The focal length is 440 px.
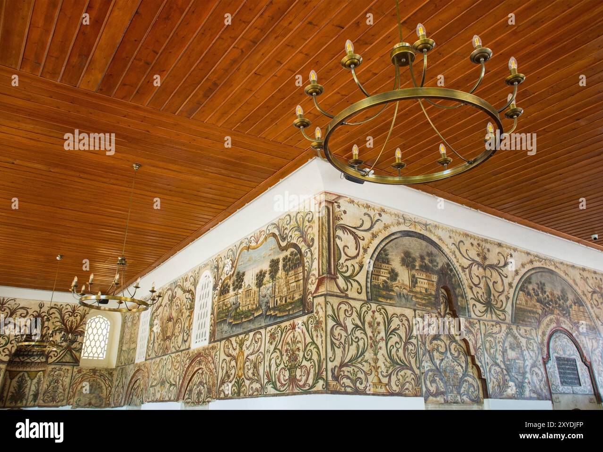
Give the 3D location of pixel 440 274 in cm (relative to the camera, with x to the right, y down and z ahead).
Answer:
(180, 63, 569)

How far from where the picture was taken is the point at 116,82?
3.84 m

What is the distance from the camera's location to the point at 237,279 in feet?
20.5

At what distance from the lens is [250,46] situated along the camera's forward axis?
3.44m

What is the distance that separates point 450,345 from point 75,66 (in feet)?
16.1

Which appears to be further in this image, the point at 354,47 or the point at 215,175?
the point at 215,175

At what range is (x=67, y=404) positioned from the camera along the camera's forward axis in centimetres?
1051

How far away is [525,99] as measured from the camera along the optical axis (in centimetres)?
409

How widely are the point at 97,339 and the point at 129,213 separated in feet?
19.9

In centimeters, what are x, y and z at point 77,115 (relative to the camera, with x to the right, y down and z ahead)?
(-223, -110, 436)

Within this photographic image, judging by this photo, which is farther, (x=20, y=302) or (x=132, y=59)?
(x=20, y=302)

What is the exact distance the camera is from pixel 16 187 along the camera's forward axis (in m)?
5.79

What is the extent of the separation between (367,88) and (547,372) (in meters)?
4.89

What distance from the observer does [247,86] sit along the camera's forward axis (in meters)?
3.89

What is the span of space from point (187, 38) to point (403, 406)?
13.2ft

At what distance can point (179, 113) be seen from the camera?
427 cm

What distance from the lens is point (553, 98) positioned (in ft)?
13.4

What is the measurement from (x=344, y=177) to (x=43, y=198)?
4237 millimetres

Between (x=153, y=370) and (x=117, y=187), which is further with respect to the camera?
(x=153, y=370)

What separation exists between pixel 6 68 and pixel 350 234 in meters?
3.59

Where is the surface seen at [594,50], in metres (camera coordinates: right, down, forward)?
(2.33, -1.39, 3.51)

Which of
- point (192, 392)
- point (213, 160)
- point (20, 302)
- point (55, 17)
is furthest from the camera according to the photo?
point (20, 302)

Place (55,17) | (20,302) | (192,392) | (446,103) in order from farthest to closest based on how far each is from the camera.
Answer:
(20,302) → (192,392) → (446,103) → (55,17)
